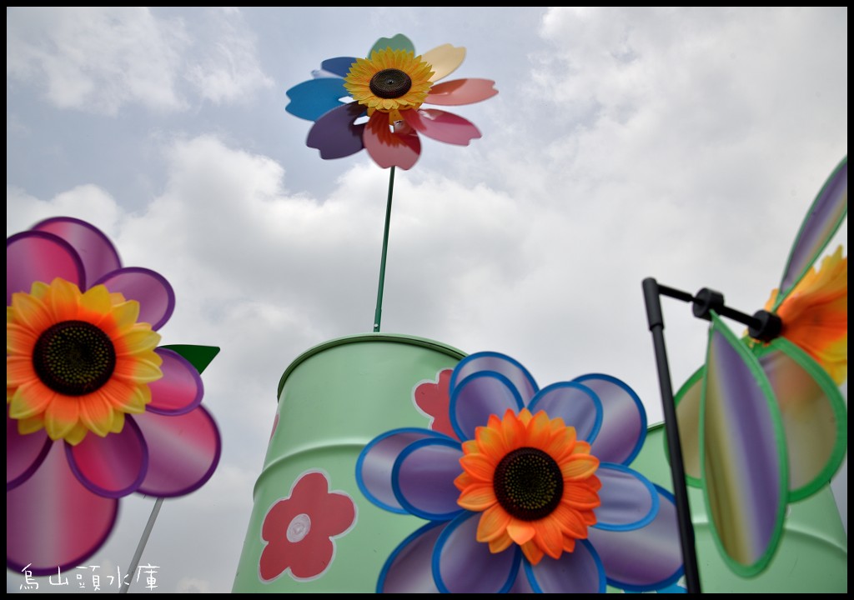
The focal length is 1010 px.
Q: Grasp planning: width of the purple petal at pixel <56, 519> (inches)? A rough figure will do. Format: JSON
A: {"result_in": 5}
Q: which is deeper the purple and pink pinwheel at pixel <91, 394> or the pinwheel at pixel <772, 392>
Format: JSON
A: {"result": "purple and pink pinwheel"}
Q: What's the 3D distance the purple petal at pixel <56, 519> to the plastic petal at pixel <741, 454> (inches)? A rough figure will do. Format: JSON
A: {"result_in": 28}
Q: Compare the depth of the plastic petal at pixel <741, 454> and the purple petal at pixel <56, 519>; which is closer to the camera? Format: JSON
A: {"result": "plastic petal"}
